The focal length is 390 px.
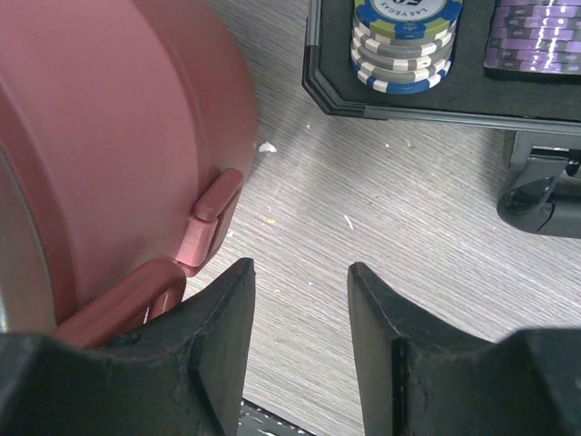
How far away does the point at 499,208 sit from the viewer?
0.636ft

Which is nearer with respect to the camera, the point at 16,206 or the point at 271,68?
the point at 16,206

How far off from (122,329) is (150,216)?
31 mm

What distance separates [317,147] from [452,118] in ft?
0.281

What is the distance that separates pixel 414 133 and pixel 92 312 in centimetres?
18.0

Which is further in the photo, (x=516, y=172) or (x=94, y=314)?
(x=516, y=172)

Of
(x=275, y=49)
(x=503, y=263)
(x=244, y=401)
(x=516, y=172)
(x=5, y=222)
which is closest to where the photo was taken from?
(x=5, y=222)

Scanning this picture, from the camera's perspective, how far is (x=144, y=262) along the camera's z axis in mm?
95

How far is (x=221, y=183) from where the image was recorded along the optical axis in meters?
0.131

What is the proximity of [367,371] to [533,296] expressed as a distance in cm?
18.4

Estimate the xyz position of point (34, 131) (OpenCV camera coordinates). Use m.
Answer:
(-0.043, -0.015, 0.068)

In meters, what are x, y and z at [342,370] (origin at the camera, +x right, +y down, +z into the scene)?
(0.038, 0.111, 0.282)

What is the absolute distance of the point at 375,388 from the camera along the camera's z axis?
8.8 centimetres

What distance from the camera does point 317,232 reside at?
244 mm

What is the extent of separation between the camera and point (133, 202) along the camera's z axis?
0.096 meters

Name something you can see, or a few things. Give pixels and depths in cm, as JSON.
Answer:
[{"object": "side clip", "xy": [212, 213], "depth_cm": 12.3}]

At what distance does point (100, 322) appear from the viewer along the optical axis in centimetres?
7.8

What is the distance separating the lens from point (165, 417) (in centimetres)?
6.1
